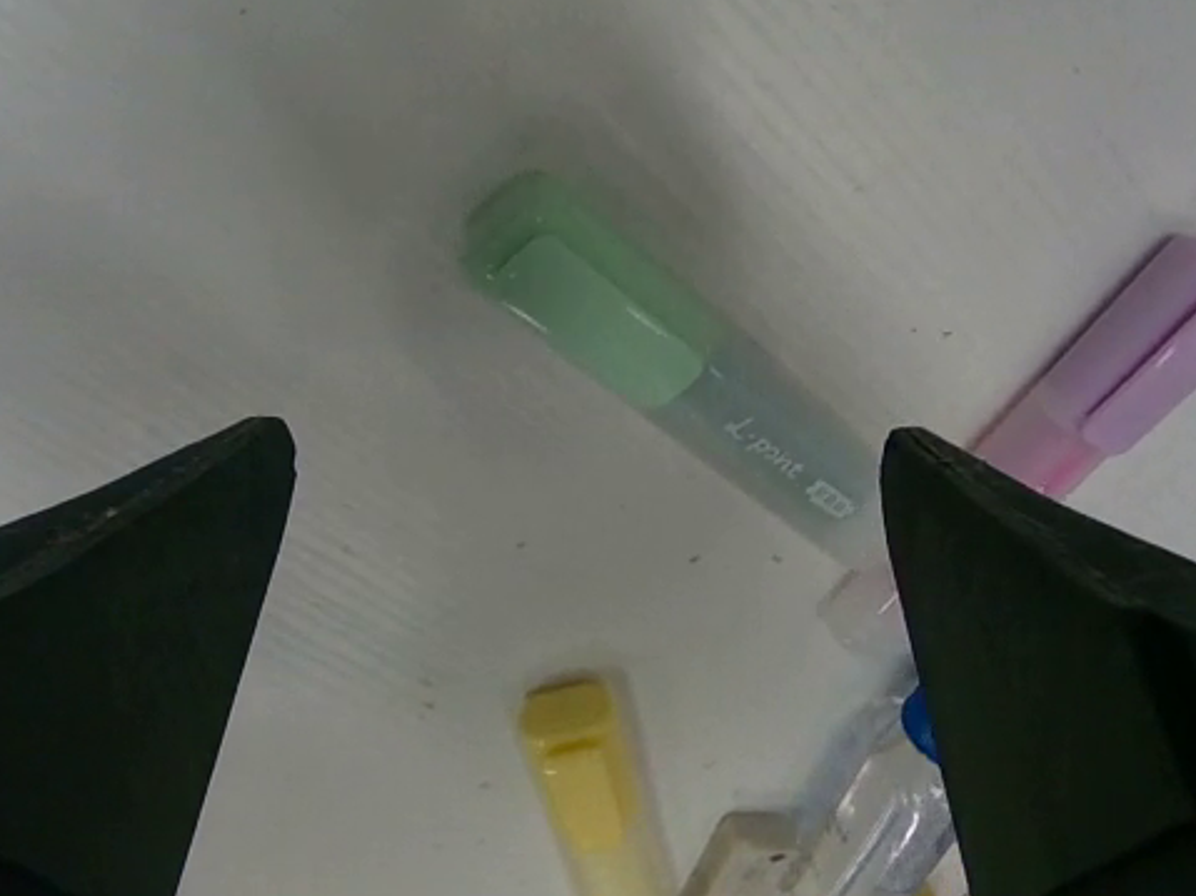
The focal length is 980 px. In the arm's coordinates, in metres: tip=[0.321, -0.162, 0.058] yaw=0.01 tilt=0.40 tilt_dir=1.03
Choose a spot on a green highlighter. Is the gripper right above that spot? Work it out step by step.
Green highlighter: pixel (545, 258)
Where the gripper would land: (556, 360)
Offset right in the picture ~ -0.001 m
Offset up in the picture ~ 0.018 m
Picture right, in the arm's axes = (cos(yaw), sin(yaw)) = (cos(0.01), sin(0.01)) = (1.000, 0.010)
Picture up, in the arm's axes = (-sin(yaw), cos(yaw)) = (-0.010, 1.000)
Move = offset right * picture right + offset up * picture up = -0.001 * (1.000, 0.010) + 0.018 * (-0.010, 1.000) = (-0.001, 0.018) m
New position = tip + move = (0.321, -0.162) + (-0.001, 0.018) = (0.320, -0.144) m
Distance to move = sqrt((-0.001)**2 + 0.018**2) = 0.018 m
Lined up (within 0.02 m)? 0.018 < 0.02, so yes
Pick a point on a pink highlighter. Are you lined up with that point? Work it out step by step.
Pink highlighter: pixel (1189, 308)
Where the gripper would land: (556, 360)
Offset right in the picture ~ 0.122 m
Offset up in the picture ~ -0.002 m
Picture right, in the arm's axes = (cos(yaw), sin(yaw)) = (cos(0.01), sin(0.01)) = (1.000, 0.010)
Picture up, in the arm's axes = (-sin(yaw), cos(yaw)) = (-0.010, 1.000)
Move = offset right * picture right + offset up * picture up = 0.122 * (1.000, 0.010) + (-0.002) * (-0.010, 1.000) = (0.122, -0.001) m
New position = tip + move = (0.321, -0.162) + (0.122, -0.001) = (0.443, -0.163) m
Distance to move = sqrt(0.122**2 + (-0.001)**2) = 0.122 m
Lined up (within 0.02 m)? 0.122 >= 0.02, so no
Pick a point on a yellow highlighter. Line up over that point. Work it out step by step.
Yellow highlighter: pixel (573, 732)
Where the gripper would land: (556, 360)
Offset right in the picture ~ 0.000 m
Offset up in the picture ~ -0.104 m
Picture right, in the arm's axes = (cos(yaw), sin(yaw)) = (cos(0.01), sin(0.01)) = (1.000, 0.010)
Picture up, in the arm's axes = (-sin(yaw), cos(yaw)) = (-0.010, 1.000)
Move = offset right * picture right + offset up * picture up = 0.000 * (1.000, 0.010) + (-0.104) * (-0.010, 1.000) = (0.001, -0.104) m
New position = tip + move = (0.321, -0.162) + (0.001, -0.104) = (0.322, -0.266) m
Distance to move = sqrt(0.001**2 + (-0.104)**2) = 0.104 m
Lined up before the move (within 0.02 m)? 0.104 >= 0.02, so no
